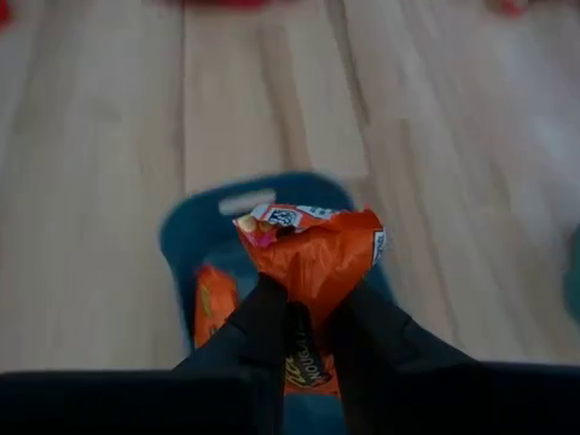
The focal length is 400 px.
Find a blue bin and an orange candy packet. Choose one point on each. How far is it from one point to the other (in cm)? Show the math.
Blue bin: pixel (199, 237), depth ≈ 23.7 cm
Orange candy packet: pixel (312, 245), depth ≈ 9.2 cm
Difference across the image ≈ 4.9 cm
Depth difference = 23.7 - 9.2 = 14.5 cm
Straight-line distance = sqrt(difference across the image^2 + depth difference^2) = sqrt(4.9^2 + 14.5^2) = 15.3 cm
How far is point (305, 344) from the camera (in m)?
0.093
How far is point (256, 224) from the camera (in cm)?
10.6
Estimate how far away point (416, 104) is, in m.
0.316
